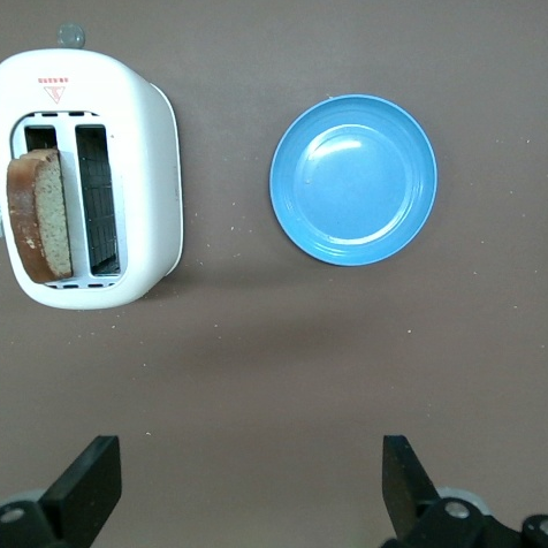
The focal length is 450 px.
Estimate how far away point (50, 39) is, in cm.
49.7
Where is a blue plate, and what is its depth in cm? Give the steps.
Pixel: (352, 174)
Edges: (354, 94), (354, 265)
Apparent size = 265 − 94 = 171 px
Physical size ≈ 19.8 cm
Distance = focal length × physical size / apparent size = 450 × 19.8 / 171 = 52.1 cm
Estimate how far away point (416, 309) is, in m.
0.591
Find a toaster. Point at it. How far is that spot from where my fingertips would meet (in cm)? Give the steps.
Where the fingertips would meet: pixel (253, 445), depth ≈ 16.4 cm
Toaster: pixel (76, 101), depth ≈ 36.3 cm
Forward = object depth − fingertip depth = 36.3 − 16.4 = 19.9 cm
Right of the fingertips ≈ -15.8 cm
Down from the fingertips ≈ -20.6 cm
Straight-line distance = √(forward² + right² + down²) = √(19.9² + (-15.8)² + (-20.6)²) = 32.7 cm
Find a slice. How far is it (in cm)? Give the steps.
Pixel: (36, 196)
Edges: (30, 153), (45, 282)
Apparent size = √((45 − 30)² + (282 − 153)²) = 130 px
Physical size ≈ 10.0 cm
Distance = focal length × physical size / apparent size = 450 × 10.0 / 130 = 34.6 cm
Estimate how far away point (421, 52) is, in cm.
52.2
